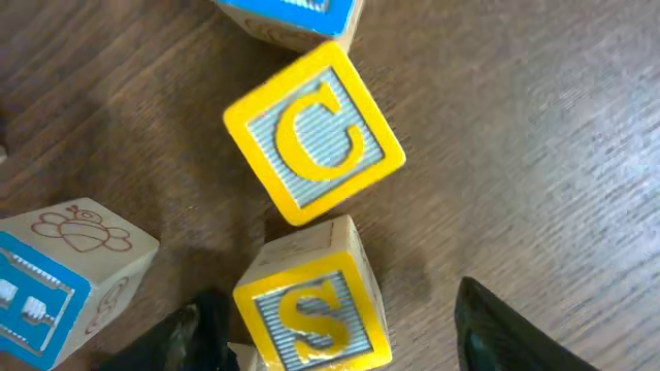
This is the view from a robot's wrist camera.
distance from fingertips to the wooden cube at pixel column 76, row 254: 6.9 centimeters
